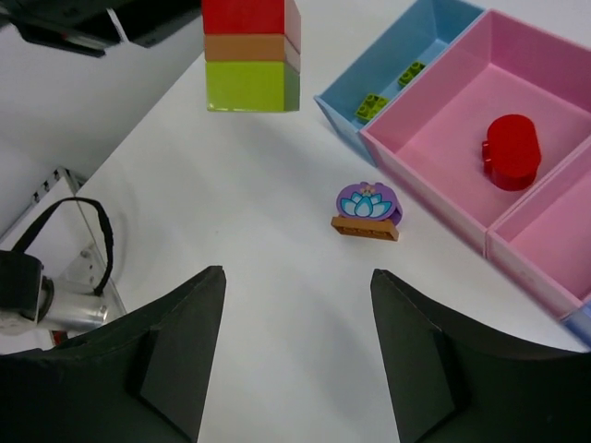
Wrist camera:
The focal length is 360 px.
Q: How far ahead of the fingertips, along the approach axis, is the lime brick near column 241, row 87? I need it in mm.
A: 56 millimetres
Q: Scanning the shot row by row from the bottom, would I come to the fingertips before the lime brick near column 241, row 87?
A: Yes
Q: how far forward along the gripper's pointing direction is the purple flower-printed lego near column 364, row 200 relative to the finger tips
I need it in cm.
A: 17.9 centimetres
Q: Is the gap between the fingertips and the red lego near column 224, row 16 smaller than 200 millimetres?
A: Yes
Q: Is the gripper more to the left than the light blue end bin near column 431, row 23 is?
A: Yes
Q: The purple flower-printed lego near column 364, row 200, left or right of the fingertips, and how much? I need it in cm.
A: 6.7 centimetres right
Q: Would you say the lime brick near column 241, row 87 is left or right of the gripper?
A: Left
